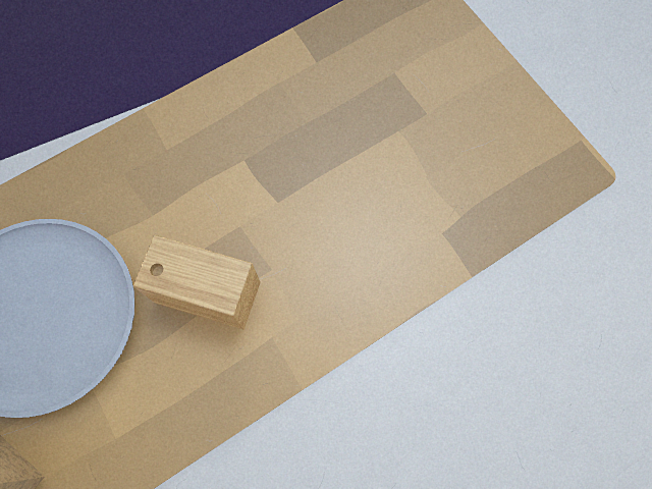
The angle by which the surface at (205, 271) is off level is 0°.
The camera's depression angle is 72°.
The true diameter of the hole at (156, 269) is 0.8 cm.
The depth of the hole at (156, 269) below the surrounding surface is 0.6 cm.
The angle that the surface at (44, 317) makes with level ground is 0°.
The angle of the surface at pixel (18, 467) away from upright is 0°.
